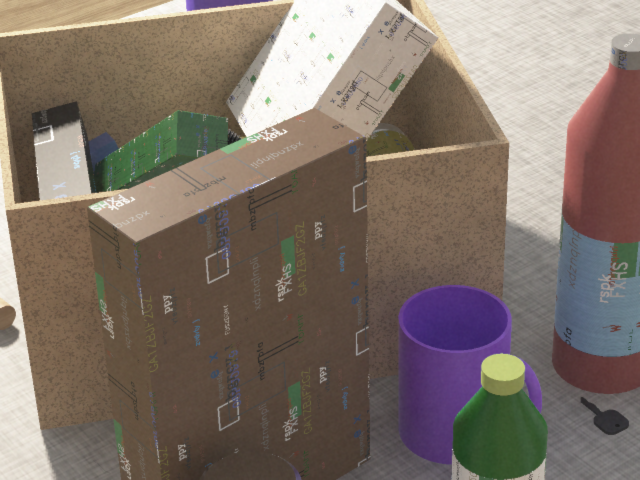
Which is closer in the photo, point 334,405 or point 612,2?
point 334,405

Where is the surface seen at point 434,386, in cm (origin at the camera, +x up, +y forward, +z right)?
(-11.5, 129.7, 9.0)

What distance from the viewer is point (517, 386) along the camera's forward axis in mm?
1143

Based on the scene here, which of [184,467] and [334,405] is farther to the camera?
[334,405]

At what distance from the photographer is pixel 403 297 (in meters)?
1.389

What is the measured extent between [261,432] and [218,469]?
0.069 meters

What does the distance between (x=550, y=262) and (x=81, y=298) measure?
477 millimetres

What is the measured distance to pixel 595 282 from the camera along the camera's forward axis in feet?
4.415

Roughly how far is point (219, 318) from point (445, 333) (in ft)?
0.915

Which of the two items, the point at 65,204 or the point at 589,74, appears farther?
the point at 589,74

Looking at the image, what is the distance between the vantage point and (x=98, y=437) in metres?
1.377

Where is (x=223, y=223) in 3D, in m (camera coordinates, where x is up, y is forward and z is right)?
(0.011, 1.116, -0.065)

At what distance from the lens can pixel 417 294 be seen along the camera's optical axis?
4.387ft

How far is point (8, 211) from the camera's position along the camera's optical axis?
4.146 feet

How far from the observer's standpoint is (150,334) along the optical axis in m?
1.115

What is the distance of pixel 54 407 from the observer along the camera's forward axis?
54.18 inches

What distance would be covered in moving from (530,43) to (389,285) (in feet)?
2.111

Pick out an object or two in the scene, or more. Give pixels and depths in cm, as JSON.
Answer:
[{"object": "key", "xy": [607, 419], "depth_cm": 137.4}]
